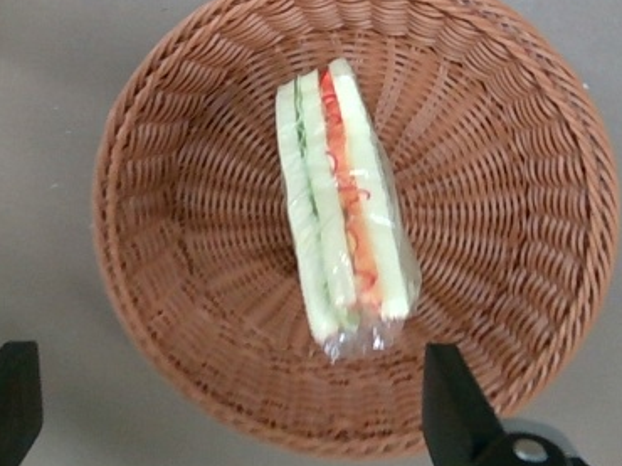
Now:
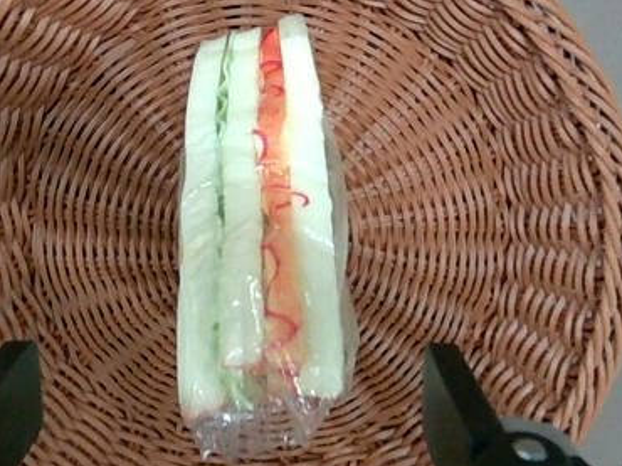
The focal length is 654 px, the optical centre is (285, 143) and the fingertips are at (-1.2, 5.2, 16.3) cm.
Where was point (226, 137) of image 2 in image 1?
[308, 159]
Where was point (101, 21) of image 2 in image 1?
[205, 84]
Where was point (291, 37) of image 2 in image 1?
[340, 76]
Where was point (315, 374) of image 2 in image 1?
[390, 303]
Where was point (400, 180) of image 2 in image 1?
[439, 157]
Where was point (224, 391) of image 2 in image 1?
[338, 322]
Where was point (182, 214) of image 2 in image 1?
[289, 214]
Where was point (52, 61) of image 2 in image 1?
[178, 118]
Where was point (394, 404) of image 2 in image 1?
[462, 314]
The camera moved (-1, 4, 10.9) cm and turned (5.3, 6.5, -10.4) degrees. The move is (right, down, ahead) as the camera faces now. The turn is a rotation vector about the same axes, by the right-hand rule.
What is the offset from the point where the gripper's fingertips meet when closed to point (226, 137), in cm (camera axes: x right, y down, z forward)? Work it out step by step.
Match in image 1: (308, 159)
Lens distortion: small
Without the rotation = (308, 159) rotated by (-5.3, -6.5, 10.4) degrees = (225, 217)
Shift in y = 217 - 137 = 80 px
Pixels from centre = 217 - 143 = 74 px
Depth = (focal length * move down - pixels from centre * move ahead) / shift = (654 * 4 - 74 * 10.9) / 80 = (2616 - 806.6) / 80 = 1809.4 / 80 = 22.6 cm
Right of the camera = (x - centre x) * depth / focal length = (226 - 285) * 22.6 / 654 = -2.0 cm
Down from the camera = (y - centre y) * depth / focal length = (137 - 143) * 22.6 / 654 = -0.2 cm
Offset = (right, down, depth) - fingertips = (-2.0, -0.2, 22.6) - (-1.2, 5.2, 16.3) = (-0.8, -5.4, 6.3) cm
Is that point where the fingertips would close? no
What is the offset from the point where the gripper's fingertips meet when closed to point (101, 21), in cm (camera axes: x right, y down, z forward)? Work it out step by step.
Match in image 1: (205, 84)
Lens distortion: small
Without the rotation = (205, 84) rotated by (-5.3, -6.5, 10.4) degrees = (136, 123)
Shift in y = 123 - 21 = 102 px
Pixels from centre = 123 - 143 = -20 px
Depth = (focal length * move down - pixels from centre * move ahead) / shift = (654 * 4 - (-20) * 10.9) / 102 = (2616 - (-218)) / 102 = 2834 / 102 = 27.8 cm
Right of the camera = (x - centre x) * depth / focal length = (101 - 285) * 27.8 / 654 = -7.8 cm
Down from the camera = (y - centre y) * depth / focal length = (21 - 143) * 27.8 / 654 = -5.2 cm
Offset = (right, down, depth) - fingertips = (-7.8, -5.2, 27.8) - (-1.2, 5.2, 16.3) = (-6.6, -10.4, 11.5) cm
Is that point where the fingertips would close? no
